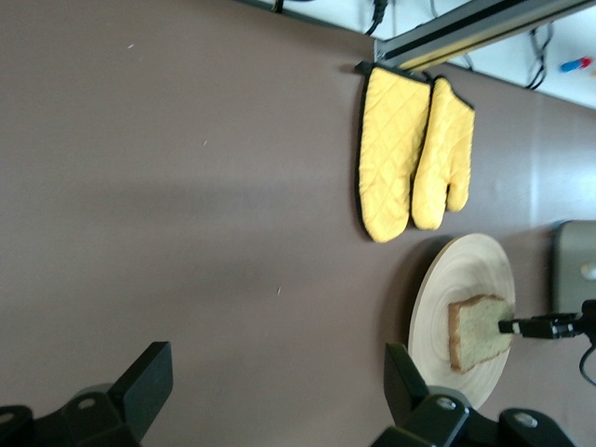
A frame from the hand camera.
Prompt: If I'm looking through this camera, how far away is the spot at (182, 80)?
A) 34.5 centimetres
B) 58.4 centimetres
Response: A) 34.5 centimetres

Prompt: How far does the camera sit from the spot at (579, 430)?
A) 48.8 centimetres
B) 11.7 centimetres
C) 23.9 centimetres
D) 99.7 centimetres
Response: D) 99.7 centimetres

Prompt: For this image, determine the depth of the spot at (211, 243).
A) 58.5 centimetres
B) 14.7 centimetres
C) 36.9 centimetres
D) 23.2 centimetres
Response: C) 36.9 centimetres

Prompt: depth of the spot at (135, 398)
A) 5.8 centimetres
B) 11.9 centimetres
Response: B) 11.9 centimetres

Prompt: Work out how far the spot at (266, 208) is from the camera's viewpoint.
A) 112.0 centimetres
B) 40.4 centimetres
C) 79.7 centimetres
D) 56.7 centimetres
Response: B) 40.4 centimetres

